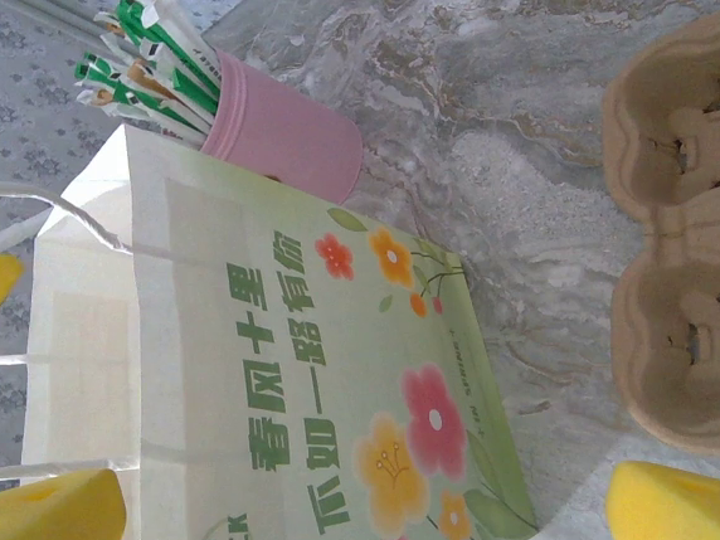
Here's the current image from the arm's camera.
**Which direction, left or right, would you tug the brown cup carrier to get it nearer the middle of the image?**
Left.

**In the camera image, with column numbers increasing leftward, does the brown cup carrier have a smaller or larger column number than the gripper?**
Smaller.

